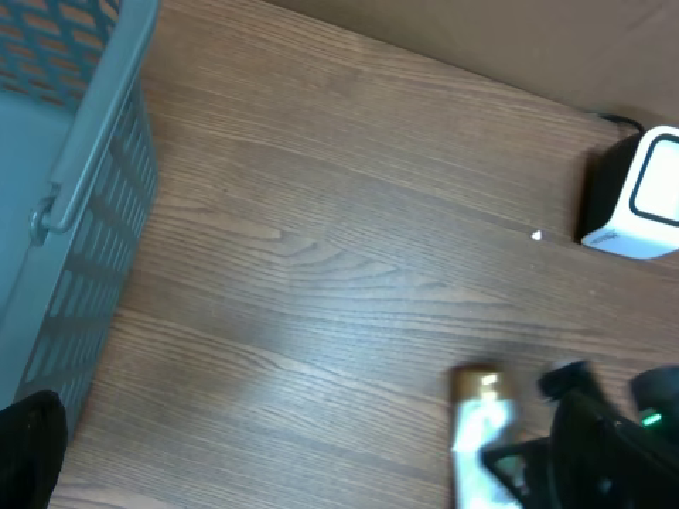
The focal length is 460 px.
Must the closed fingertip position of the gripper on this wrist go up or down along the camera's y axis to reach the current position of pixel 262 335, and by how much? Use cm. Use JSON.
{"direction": "down", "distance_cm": 4.9}

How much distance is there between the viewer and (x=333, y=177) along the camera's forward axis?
0.508m

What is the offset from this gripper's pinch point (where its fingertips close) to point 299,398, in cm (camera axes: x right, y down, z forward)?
(-3.3, 11.2, 36.9)

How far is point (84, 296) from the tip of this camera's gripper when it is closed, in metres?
0.262

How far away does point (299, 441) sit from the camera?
1.499 feet

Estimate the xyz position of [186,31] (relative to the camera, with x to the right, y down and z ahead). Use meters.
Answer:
(-0.173, -0.250, 0.500)

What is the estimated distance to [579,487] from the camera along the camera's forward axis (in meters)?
0.085

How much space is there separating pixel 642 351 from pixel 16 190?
707 mm

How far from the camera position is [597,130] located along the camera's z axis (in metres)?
0.590

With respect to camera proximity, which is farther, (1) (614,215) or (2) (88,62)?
(1) (614,215)

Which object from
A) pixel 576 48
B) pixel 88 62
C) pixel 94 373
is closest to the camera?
pixel 88 62

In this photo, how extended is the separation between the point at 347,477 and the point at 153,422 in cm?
20.0

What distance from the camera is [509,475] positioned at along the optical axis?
16.58 inches

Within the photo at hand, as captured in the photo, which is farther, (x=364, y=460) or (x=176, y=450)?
(x=364, y=460)

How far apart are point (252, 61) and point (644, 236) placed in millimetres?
458

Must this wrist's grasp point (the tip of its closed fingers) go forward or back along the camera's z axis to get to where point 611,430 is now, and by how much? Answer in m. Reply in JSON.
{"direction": "back", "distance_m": 0.017}

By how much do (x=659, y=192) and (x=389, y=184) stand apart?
0.899 feet

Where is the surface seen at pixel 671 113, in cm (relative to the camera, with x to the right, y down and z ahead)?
(37.7, -16.1, 55.3)

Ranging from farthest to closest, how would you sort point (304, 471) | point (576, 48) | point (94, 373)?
point (576, 48) > point (304, 471) > point (94, 373)

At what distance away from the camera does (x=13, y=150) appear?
0.440m

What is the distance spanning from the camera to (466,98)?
55.9 cm

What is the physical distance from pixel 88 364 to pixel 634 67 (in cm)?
60.6

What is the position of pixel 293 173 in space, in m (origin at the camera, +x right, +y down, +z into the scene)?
(-0.051, -0.089, 0.500)

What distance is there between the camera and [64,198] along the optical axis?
18.6 centimetres

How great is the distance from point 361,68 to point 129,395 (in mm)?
434

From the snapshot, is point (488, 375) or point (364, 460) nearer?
point (364, 460)

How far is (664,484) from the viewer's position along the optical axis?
0.068 m
